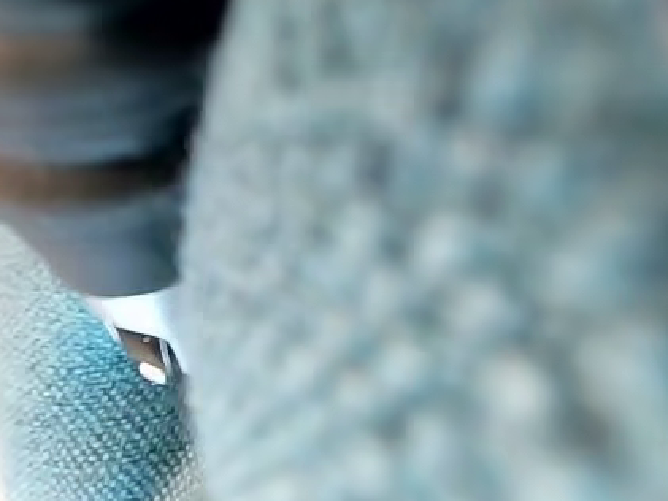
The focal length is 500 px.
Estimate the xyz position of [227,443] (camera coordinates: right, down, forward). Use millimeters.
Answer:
(-14, 24, 63)

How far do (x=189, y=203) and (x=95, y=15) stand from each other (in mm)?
27

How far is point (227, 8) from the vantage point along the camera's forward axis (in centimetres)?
5.5

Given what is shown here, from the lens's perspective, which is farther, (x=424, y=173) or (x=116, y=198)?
(x=116, y=198)

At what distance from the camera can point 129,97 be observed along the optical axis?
0.188 ft

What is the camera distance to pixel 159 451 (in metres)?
0.10

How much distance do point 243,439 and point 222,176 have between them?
0.107 ft

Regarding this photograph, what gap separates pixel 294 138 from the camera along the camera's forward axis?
5.1 cm

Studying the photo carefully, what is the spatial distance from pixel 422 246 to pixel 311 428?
0.02 m

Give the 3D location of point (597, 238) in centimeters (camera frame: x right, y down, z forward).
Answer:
(1.9, -0.1, 3.8)

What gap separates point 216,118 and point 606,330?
0.04 meters

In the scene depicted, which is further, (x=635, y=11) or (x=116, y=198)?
(x=116, y=198)

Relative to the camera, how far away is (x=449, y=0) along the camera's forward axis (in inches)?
1.62

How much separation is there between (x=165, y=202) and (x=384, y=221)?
3.7 cm

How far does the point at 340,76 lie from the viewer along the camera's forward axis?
47 mm

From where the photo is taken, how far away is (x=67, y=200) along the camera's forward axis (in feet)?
0.22

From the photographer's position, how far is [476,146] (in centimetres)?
4.2

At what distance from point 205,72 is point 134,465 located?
0.09m

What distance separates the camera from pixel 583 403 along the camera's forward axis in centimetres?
3.9

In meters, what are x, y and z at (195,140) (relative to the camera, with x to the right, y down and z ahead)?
(-0.018, -0.015, 0.064)

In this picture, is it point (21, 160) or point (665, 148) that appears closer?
point (665, 148)
